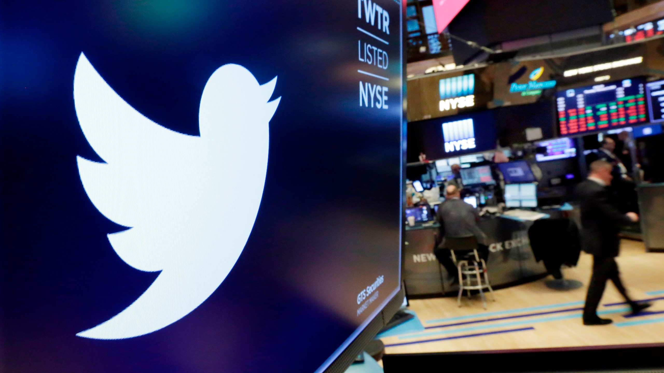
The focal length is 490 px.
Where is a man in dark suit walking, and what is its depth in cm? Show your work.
Position in the image: (601, 239)
Opposite edges: (597, 160), (606, 324)
Span in the image = √((606 − 597)² + (324 − 160)²) = 164 px
Physical span ≈ 163.8 cm
Depth = focal length × physical span / span in the image = 490 × 163.8 / 164 = 489.4 cm
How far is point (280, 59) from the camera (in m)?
1.752
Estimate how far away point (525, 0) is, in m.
6.094
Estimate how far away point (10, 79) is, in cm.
136.8
